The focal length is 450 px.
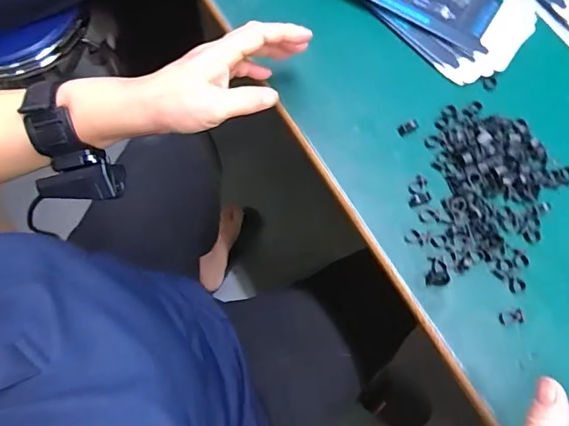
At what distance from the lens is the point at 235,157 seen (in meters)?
1.230

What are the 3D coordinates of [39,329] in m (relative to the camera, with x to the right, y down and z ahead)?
(-0.150, 0.071, 0.276)

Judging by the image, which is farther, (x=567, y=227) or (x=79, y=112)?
(x=567, y=227)

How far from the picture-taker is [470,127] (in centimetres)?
42.4

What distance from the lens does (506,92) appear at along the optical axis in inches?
17.40

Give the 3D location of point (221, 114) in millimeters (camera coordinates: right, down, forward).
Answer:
(-49, -78, 356)

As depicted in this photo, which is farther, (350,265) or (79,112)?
(350,265)

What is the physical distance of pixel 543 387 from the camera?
28.3 centimetres

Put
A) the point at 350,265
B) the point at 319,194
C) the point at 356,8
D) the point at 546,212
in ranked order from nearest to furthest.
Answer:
1. the point at 546,212
2. the point at 356,8
3. the point at 350,265
4. the point at 319,194

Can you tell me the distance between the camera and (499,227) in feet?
1.288

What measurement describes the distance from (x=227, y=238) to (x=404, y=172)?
0.688 meters

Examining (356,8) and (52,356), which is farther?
(356,8)

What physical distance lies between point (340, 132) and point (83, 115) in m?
0.229

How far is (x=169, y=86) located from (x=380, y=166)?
7.98 inches

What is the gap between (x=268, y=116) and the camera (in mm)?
1166

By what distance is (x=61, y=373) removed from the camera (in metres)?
0.264

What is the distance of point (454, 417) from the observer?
38.95 inches

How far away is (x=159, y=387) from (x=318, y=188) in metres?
0.965

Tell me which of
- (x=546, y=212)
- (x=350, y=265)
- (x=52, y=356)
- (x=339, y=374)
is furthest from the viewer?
(x=350, y=265)

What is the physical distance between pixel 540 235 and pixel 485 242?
0.051 meters

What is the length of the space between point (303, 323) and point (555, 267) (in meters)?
0.309

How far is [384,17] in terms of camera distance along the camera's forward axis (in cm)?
46.2

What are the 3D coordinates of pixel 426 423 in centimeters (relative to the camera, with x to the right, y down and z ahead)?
(31.1, 46.2, 98.9)
